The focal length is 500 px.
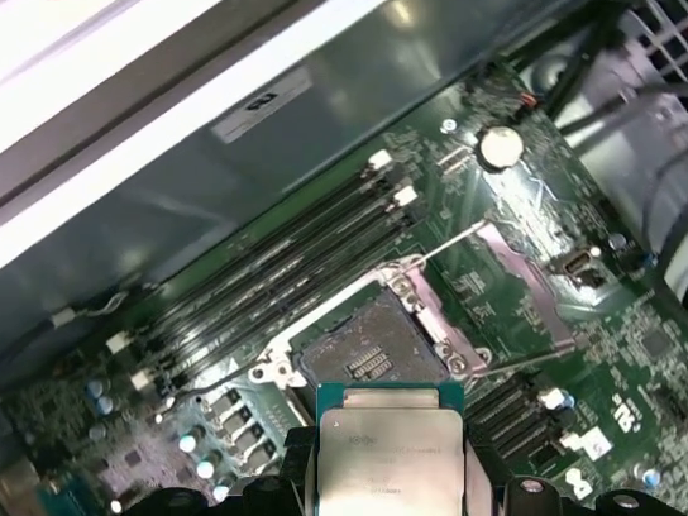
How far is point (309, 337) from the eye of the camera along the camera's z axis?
245 millimetres

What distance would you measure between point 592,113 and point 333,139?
0.14 metres

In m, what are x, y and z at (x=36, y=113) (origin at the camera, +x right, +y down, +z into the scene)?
(-0.167, -0.078, 0.273)

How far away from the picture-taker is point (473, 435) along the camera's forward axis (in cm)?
14.1

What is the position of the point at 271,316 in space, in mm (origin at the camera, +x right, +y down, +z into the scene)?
(-35, 28, 244)

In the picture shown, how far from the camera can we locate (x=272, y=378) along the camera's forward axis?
245 mm

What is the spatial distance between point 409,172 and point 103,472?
0.688ft

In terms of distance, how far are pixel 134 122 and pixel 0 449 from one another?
0.21 metres

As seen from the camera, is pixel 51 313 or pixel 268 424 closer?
pixel 51 313

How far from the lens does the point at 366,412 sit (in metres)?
0.15

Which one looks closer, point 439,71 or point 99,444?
point 439,71

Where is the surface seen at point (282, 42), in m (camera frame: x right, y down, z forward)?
(-0.012, -0.042, 0.098)

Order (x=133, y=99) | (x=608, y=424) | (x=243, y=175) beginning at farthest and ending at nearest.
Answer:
(x=608, y=424), (x=243, y=175), (x=133, y=99)

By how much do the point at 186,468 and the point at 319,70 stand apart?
7.94 inches

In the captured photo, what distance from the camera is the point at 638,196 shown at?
0.26 m

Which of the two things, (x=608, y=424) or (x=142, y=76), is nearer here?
(x=142, y=76)

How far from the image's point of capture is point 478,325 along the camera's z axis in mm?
244

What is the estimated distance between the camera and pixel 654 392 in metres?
0.24

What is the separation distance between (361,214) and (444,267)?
0.05 m

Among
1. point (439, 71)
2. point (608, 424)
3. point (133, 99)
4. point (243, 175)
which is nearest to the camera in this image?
point (133, 99)

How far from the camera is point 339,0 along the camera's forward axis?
0.320ft

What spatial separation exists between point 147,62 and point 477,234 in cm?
18.1

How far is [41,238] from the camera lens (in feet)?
0.33
